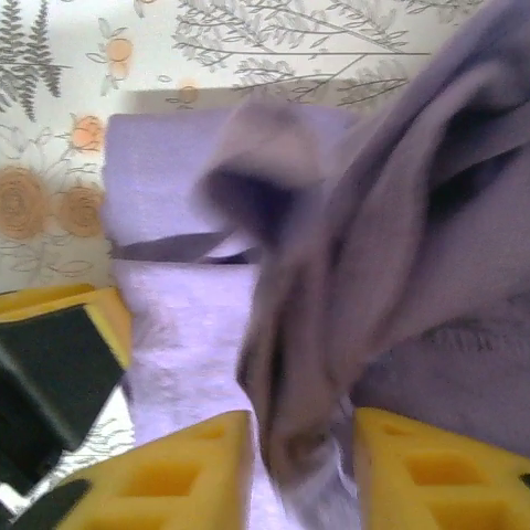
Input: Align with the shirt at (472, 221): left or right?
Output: The shirt at (472, 221)? right.
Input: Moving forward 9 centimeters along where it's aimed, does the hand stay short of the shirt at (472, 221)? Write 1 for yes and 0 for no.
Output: 0
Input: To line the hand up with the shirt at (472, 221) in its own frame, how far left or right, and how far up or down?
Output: Move the gripper 5.8 centimeters to the right and 2.4 centimeters up.
